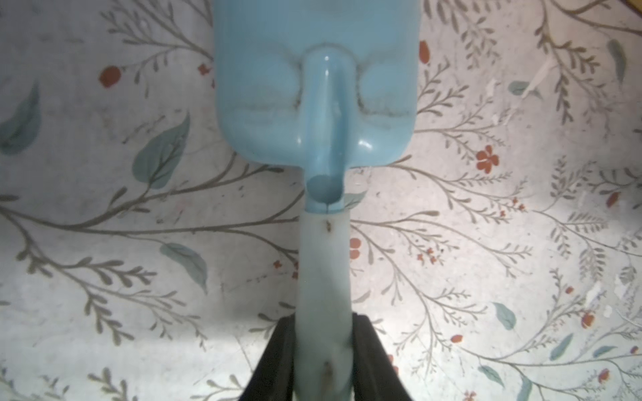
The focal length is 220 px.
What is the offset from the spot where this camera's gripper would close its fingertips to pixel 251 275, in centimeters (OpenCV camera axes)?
(-3.1, -1.8, 0.8)

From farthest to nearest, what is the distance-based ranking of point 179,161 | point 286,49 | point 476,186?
point 476,186, point 179,161, point 286,49

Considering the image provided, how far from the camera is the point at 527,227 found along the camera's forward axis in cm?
13.2

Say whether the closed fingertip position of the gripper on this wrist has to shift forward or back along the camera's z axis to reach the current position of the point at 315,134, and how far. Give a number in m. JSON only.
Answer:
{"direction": "back", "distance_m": 0.023}

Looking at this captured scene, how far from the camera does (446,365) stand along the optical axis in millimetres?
136

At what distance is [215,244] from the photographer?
9.8 cm

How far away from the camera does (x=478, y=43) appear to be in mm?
108

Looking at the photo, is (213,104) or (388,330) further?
(388,330)

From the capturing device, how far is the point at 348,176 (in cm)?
10.5

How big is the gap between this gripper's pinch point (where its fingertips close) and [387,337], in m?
0.051

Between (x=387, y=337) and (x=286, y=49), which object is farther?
(x=387, y=337)

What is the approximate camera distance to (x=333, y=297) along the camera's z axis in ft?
0.266

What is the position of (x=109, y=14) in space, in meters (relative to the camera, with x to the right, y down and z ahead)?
(-0.074, -0.062, 0.079)

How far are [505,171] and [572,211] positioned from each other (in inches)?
2.32

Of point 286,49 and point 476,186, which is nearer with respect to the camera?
point 286,49

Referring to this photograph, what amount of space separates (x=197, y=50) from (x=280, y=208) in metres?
0.066

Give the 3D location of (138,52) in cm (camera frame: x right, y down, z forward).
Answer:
(-6.7, -5.1, 8.2)

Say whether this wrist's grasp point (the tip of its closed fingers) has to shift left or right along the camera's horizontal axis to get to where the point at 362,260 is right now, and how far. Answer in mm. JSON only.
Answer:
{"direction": "right", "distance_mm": 22}

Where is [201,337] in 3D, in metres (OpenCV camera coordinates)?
(-0.055, 0.059, 0.104)

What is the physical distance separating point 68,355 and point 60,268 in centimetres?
3.6

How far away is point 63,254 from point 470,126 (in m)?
0.187

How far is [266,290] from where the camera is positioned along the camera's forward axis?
0.347 feet

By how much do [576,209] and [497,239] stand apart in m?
0.058

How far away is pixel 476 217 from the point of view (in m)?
0.123

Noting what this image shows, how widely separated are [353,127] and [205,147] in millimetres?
60

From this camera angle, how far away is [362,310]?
118 mm

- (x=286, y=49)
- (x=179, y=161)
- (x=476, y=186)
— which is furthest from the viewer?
(x=476, y=186)
